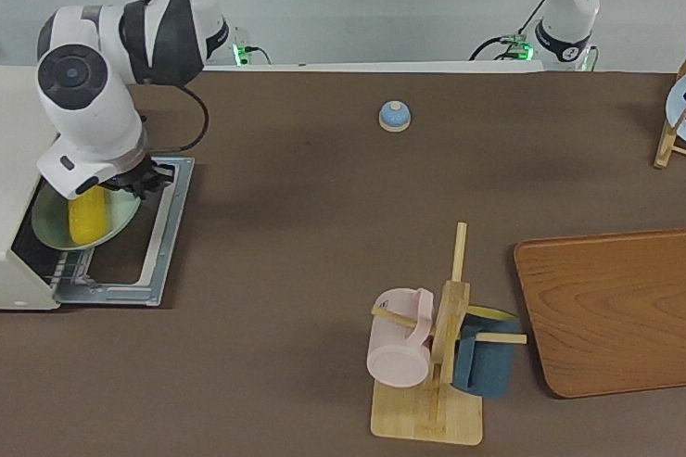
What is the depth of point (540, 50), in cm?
134.3
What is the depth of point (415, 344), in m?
0.68
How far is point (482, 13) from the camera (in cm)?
189.7
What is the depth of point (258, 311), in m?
0.92
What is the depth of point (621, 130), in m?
1.15
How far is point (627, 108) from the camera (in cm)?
118.7
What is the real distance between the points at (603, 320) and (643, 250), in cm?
16.1
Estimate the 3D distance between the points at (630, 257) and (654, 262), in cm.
3.9
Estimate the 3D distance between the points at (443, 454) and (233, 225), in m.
0.51
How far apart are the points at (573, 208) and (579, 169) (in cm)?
9.5
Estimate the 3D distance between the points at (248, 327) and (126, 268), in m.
0.24
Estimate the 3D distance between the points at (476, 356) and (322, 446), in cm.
29.0
